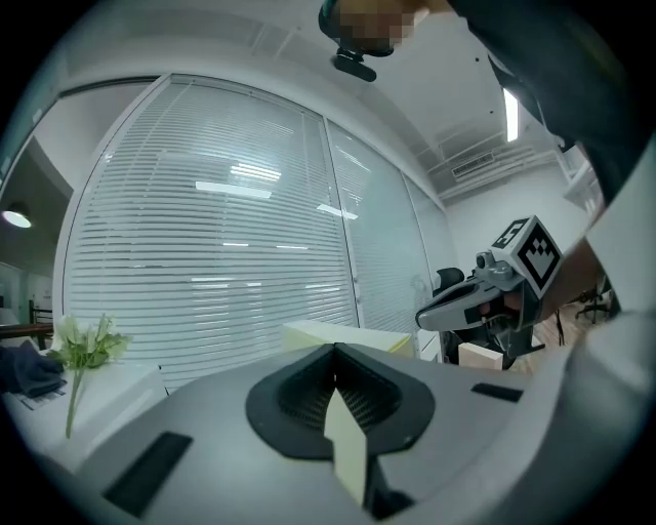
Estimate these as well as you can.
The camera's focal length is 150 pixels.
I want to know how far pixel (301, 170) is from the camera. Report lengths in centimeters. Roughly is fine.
68
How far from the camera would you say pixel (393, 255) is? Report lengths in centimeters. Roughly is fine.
99
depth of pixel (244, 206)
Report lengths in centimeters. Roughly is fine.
49
